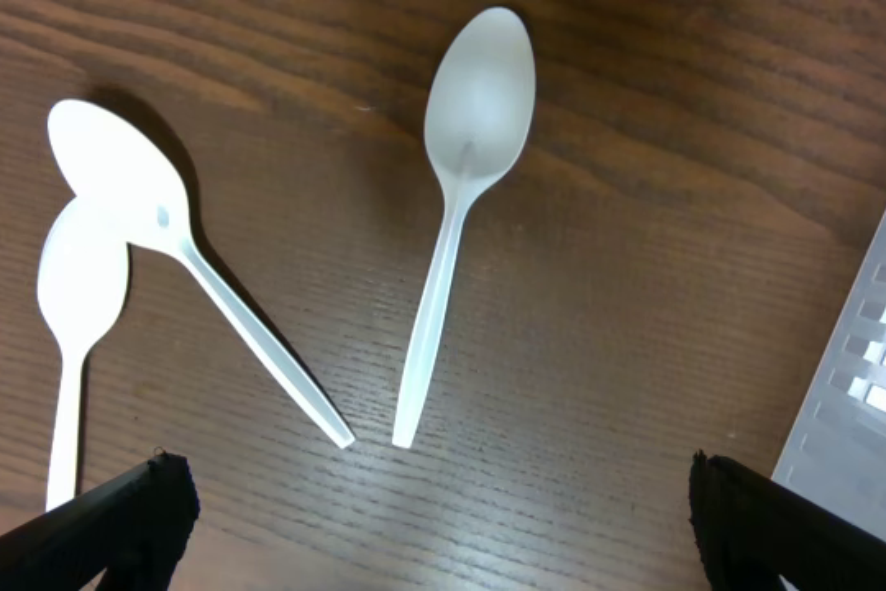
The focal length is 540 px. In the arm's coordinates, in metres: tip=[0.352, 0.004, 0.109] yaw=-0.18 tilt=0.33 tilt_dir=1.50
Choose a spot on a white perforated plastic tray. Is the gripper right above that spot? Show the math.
White perforated plastic tray: at (867, 460)
Going straight down, the gripper lands at: (445, 343)
Error right in the picture ≈ 0.142 m
Error up in the picture ≈ -0.029 m
Picture right, in the arm's axes = (cos(yaw), sin(yaw)) = (cos(-0.18), sin(-0.18)) = (0.984, -0.179)
Picture up, in the arm's axes = (-sin(yaw), cos(yaw)) = (0.179, 0.984)
Move = error right × picture right + error up × picture up = 0.142 × (0.984, -0.179) + (-0.029) × (0.179, 0.984) = (0.135, -0.054) m
Target = tip + move = (0.352, 0.004) + (0.135, -0.054) = (0.487, -0.050) m
Distance to move = √(0.135² + (-0.054)²) = 0.145 m
Lined up (within 0.02 m)? 0.145 ≥ 0.02, so no
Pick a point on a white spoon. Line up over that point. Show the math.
White spoon: at (82, 268)
Going straight down, the gripper lands at: (445, 343)
Error right in the picture ≈ -0.148 m
Error up in the picture ≈ 0.030 m
Picture right, in the arm's axes = (cos(yaw), sin(yaw)) = (cos(-0.18), sin(-0.18)) = (0.984, -0.179)
Picture up, in the arm's axes = (-sin(yaw), cos(yaw)) = (0.179, 0.984)
Move = error right × picture right + error up × picture up = -0.148 × (0.984, -0.179) + 0.030 × (0.179, 0.984) = (-0.140, 0.056) m
Target = tip + move = (0.352, 0.004) + (-0.140, 0.056) = (0.212, 0.060) m
Distance to move = √((-0.140)² + 0.056²) = 0.151 m
Lined up before the move (within 0.02 m)? 0.151 ≥ 0.02, so no
